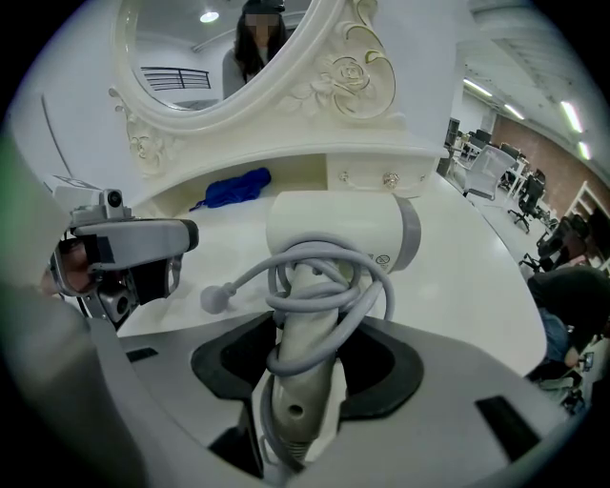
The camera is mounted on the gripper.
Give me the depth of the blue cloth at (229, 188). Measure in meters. 0.269m.
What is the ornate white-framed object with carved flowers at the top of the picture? It is a mirror.
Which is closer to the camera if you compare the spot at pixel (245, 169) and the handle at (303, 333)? The handle at (303, 333).
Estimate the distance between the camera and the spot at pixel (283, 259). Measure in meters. 0.098m.
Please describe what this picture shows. A gripper holds a pale hair dryer with a grey cord wrapped around its handle above a white dressing table with an ornate mirror, with an office area visible in the background on the right.
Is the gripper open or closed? Closed around an object
